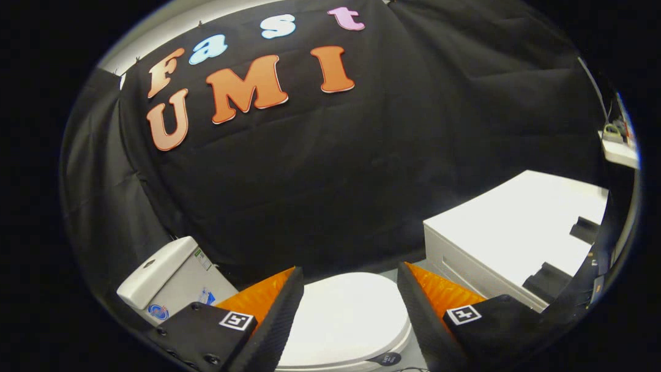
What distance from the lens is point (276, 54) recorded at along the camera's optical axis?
81.3cm

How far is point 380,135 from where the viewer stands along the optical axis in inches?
38.94

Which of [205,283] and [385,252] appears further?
[385,252]

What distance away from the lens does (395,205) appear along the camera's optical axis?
42.50 inches

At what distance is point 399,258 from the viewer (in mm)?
1184

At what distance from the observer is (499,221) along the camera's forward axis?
1.048ft

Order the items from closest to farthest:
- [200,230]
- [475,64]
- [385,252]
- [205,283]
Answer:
[205,283]
[475,64]
[200,230]
[385,252]

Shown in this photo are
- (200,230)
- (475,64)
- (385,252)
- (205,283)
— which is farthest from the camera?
(385,252)

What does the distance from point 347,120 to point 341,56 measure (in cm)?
45.1

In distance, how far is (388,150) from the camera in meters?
1.01

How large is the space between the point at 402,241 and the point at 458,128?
2.858 feet

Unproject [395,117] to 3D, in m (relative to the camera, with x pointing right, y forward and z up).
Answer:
(0.339, 0.983, 0.425)

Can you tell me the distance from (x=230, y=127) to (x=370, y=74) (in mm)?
799

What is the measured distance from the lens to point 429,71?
0.94m

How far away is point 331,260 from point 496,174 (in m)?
1.15

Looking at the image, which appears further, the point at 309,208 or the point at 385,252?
the point at 385,252

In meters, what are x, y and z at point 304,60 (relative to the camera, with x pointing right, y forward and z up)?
(-0.156, 0.853, 0.752)

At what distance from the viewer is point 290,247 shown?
106.4 centimetres

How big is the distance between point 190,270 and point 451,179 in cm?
136.8

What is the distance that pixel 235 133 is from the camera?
0.86 m

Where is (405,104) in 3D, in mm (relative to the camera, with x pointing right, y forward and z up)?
(406, 975, 526)

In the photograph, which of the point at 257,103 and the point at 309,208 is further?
the point at 309,208

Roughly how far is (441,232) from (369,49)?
117.1 cm
